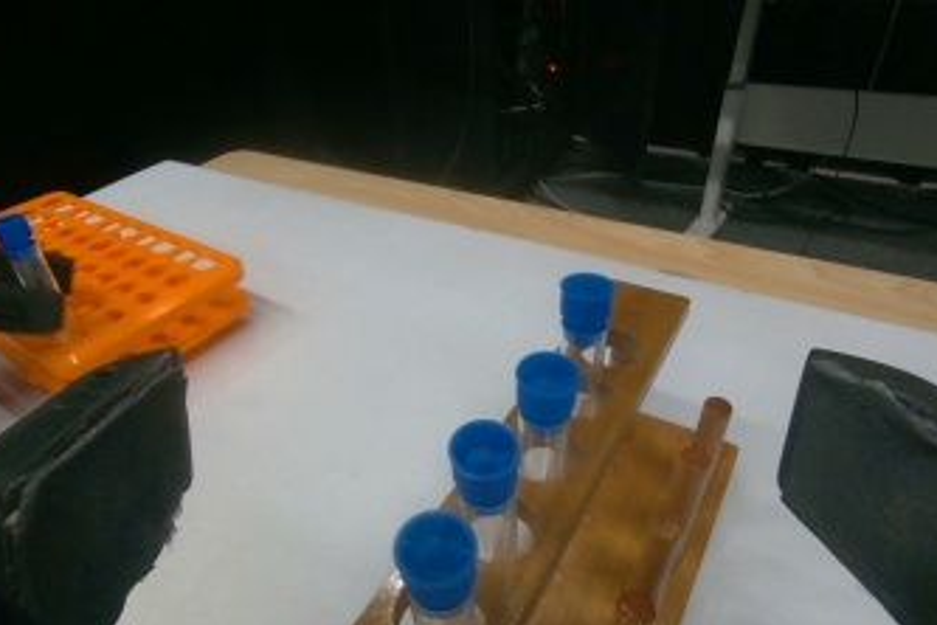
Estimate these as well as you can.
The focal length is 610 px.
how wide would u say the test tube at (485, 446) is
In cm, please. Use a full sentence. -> Width-wise, the test tube at (485, 446) comes in at 1.3 cm.
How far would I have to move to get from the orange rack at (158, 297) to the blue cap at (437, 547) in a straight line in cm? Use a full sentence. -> Measured in 3D, the distance from the orange rack at (158, 297) to the blue cap at (437, 547) is 28.7 cm.
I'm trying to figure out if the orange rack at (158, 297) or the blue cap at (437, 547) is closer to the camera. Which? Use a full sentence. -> Measured from the camera, the closer of the orange rack at (158, 297) and the blue cap at (437, 547) is the blue cap.
